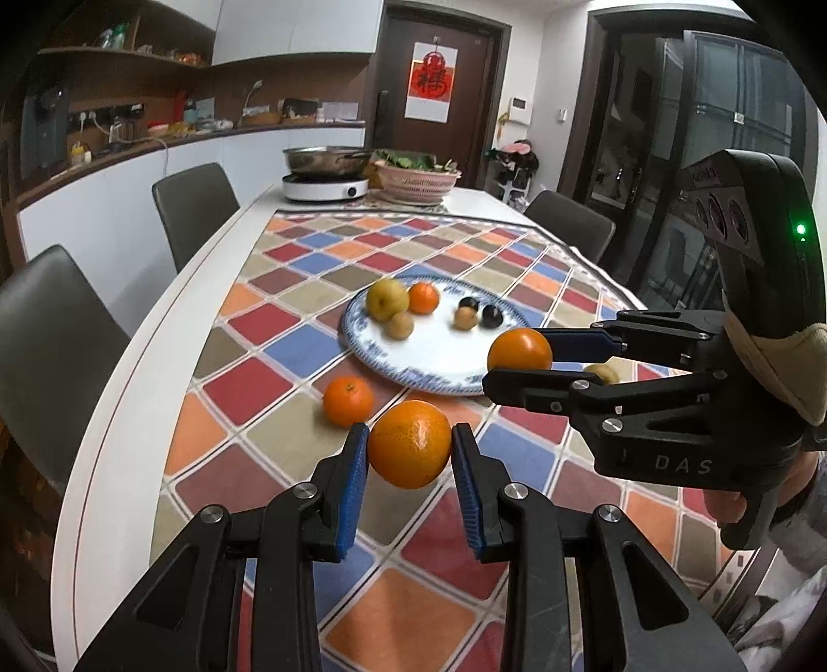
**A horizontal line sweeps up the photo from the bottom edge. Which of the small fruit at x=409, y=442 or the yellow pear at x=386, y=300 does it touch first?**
the small fruit

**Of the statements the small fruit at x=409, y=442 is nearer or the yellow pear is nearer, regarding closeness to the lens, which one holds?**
the small fruit is nearer

